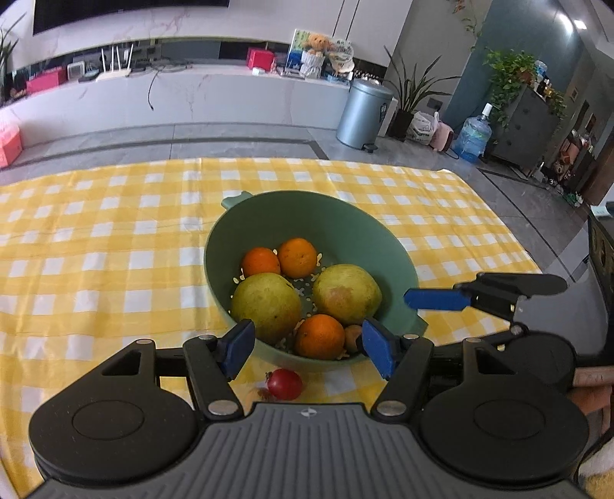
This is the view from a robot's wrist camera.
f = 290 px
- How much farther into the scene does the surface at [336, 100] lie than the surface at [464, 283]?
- 136.0 cm farther.
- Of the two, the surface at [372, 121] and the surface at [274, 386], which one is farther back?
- Looks like the surface at [372, 121].
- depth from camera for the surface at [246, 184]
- It's about 42.9 cm away.
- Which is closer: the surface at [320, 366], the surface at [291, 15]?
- The surface at [320, 366] is closer.
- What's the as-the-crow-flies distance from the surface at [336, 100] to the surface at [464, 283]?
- 167.1 cm or so.
